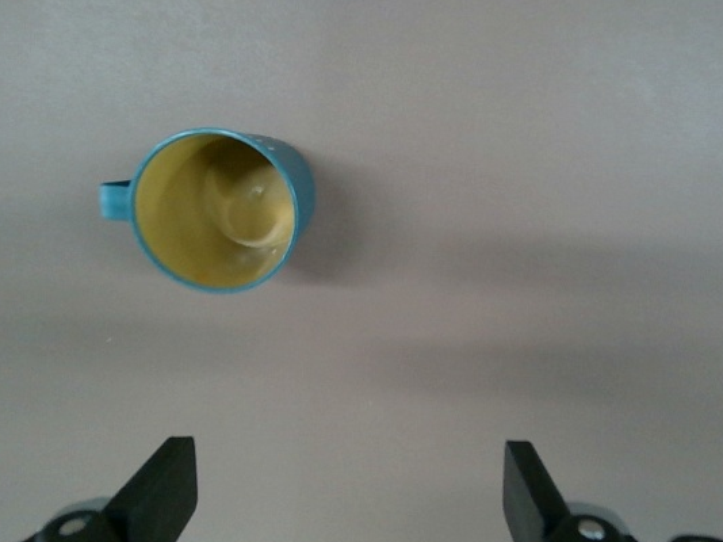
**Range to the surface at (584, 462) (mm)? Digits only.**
395

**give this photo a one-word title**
mug

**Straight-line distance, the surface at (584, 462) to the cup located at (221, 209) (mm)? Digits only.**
328

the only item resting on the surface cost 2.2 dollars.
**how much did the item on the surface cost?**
it cost 2.2 dollars.

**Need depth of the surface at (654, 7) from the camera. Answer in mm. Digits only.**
312

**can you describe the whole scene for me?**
a blue mug with a yellow inside sits on a plain greyish surface, with its handle pointing left. two black gripper fingers poke in from the bottom corners, and soft shadows stretch off to the right.

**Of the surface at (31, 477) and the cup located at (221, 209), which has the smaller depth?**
cup located at (221, 209)

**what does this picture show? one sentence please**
it shows a blue mug with a yellow interior on a plain grey surface, with two black gripper fingers at the bottom edge.

